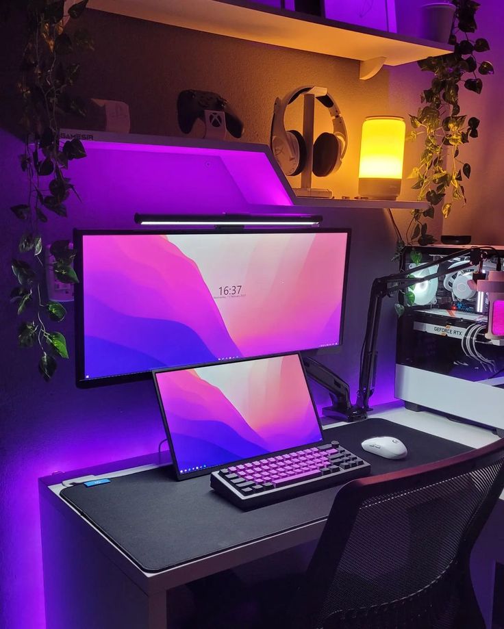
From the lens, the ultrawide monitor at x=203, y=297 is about 8 ft away.
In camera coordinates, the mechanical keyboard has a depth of 7 ft.
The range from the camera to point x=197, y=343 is 8 ft.
